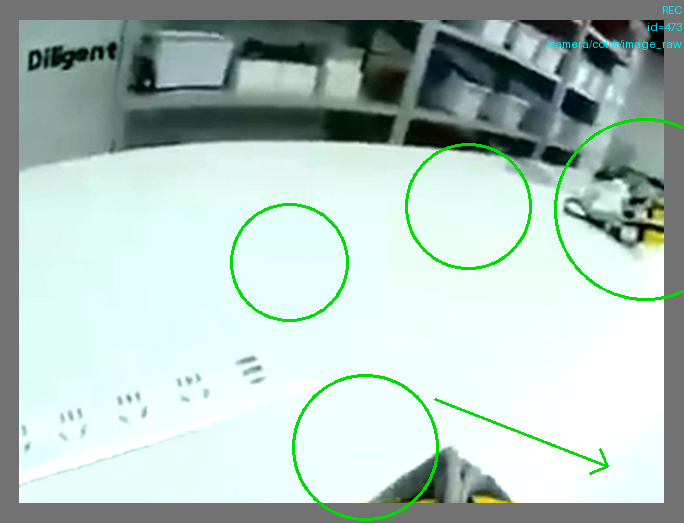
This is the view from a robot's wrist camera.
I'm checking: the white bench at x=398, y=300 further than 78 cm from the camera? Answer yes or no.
No
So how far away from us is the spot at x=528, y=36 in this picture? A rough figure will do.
The image puts the spot at x=528, y=36 at a depth of 237 cm.
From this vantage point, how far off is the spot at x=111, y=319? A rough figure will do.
Seen from the camera, the spot at x=111, y=319 lies at a depth of 28 cm.
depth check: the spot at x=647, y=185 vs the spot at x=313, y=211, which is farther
Measured from the camera, the farther of the spot at x=647, y=185 and the spot at x=313, y=211 is the spot at x=647, y=185.
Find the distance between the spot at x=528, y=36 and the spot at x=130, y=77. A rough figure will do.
In the real scene, the spot at x=528, y=36 and the spot at x=130, y=77 are separated by 248 cm, point to point.
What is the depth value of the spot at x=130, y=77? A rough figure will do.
Looking through the camera, the spot at x=130, y=77 is about 174 cm away.
